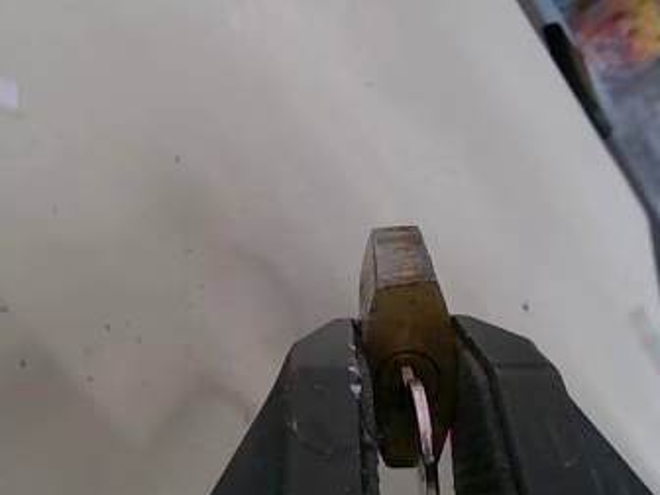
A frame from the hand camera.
1. How far from the camera would you say the surface at (254,160) is? Measure in centimetres. Leave out the unit.
18.3
2. Range to the brass padlock near (403,317)? Measure in centimetres. Leave out the unit.
9.5
3. Where along the depth axis is the surface at (301,10), counting from the camera? Measure in centimetres. Leave out the unit.
25.2
4. how much further back is the surface at (130,142) compared to the surface at (228,472)
Measure in centimetres. Leave out the unit.
8.0
5. What is the distance between the camera and the surface at (409,415)? Measure in centimetres. Leave out the unit.
9.3
6. How far is the surface at (99,330) from where the picture was taken? Measure in centimetres. Leave out the unit.
12.0
7. distance from camera to the surface at (433,144)? Measure in centimetres. Leave out the unit.
29.3
8. Roughly how far is the surface at (254,160) from the brass padlock near (403,317) in the actual scene? Measure in centimetres. Leave out the unit.
9.6
